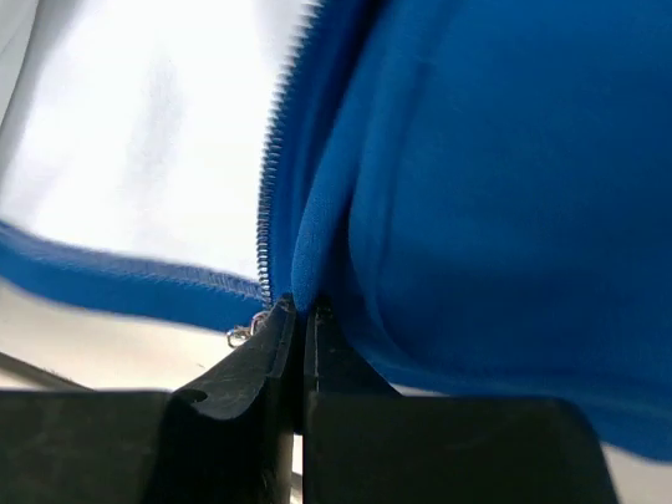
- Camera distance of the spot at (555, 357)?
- I'd say 15.4 cm.
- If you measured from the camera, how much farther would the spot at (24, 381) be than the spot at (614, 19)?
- 9.5 cm farther.
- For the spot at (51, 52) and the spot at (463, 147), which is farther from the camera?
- I'd go with the spot at (51, 52).
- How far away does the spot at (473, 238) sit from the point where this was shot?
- It's roughly 14.6 cm from the lens.
